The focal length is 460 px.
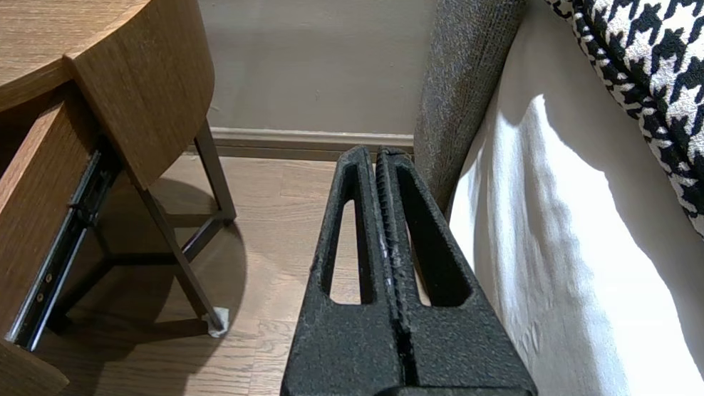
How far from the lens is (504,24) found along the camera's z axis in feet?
1.082

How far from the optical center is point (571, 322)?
27.0 cm

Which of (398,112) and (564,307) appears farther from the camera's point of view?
(398,112)

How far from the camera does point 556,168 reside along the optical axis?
0.291 meters

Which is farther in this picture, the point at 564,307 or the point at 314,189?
the point at 314,189

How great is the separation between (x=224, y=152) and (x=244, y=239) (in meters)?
0.209

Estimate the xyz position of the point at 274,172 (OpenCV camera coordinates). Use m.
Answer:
(-0.176, -0.058, 1.018)

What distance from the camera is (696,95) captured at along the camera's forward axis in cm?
20.2

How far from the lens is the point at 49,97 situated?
292 mm

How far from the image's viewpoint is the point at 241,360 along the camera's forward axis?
2.481 ft

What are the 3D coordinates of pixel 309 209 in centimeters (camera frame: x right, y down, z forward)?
(-9.1, 2.2, 95.4)

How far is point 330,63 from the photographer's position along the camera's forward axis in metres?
0.708

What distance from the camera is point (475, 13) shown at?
0.344 metres

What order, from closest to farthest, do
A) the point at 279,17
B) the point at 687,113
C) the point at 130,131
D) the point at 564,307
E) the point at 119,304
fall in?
the point at 687,113
the point at 564,307
the point at 130,131
the point at 279,17
the point at 119,304

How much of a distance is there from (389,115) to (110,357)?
2.062 feet

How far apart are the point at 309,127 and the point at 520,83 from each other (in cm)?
56.8

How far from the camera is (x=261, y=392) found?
72.7 cm

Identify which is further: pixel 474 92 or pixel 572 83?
pixel 474 92

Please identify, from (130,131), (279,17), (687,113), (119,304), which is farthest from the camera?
(119,304)

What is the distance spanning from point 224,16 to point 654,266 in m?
0.620

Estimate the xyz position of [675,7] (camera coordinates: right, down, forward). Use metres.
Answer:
(0.149, -0.088, 0.213)

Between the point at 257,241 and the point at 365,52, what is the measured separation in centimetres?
43.1

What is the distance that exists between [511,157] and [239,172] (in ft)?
2.533
